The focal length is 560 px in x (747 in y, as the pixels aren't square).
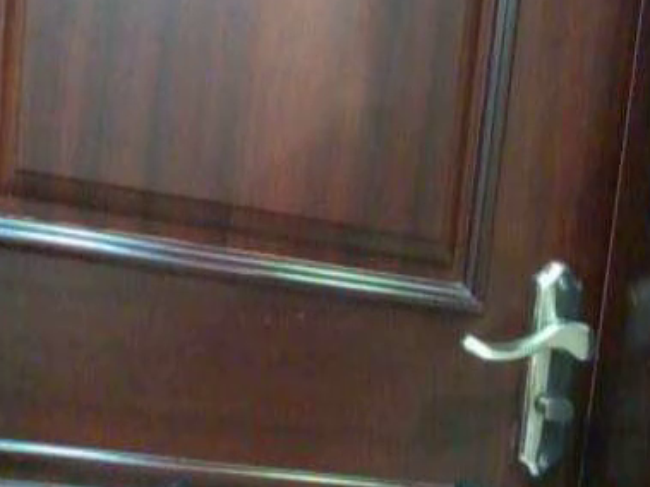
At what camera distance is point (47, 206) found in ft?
1.529

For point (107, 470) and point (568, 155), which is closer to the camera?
point (107, 470)

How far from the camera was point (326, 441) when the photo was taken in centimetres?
50.6

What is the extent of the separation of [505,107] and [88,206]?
0.371m

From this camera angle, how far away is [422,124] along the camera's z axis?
0.512 meters

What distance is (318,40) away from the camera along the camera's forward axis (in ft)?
1.630

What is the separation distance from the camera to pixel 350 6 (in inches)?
19.69

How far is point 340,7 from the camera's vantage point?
499mm

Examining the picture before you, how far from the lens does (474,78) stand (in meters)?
0.518

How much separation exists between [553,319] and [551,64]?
17.2 cm

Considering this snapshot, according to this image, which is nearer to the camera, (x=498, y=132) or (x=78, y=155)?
(x=78, y=155)

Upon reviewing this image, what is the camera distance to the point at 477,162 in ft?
1.709

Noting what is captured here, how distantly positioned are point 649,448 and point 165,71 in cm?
46.4

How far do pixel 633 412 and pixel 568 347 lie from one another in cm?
6.7

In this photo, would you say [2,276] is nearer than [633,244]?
Yes

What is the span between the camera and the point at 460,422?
525 mm

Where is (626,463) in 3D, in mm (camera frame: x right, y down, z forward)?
(257, 142, 484)

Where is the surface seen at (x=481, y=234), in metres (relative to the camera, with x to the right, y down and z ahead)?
(0.141, -0.005, 0.523)

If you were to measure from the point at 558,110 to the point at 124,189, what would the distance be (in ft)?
1.274

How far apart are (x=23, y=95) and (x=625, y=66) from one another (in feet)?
1.727

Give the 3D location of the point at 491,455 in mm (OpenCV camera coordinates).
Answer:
(157, 151, 531)
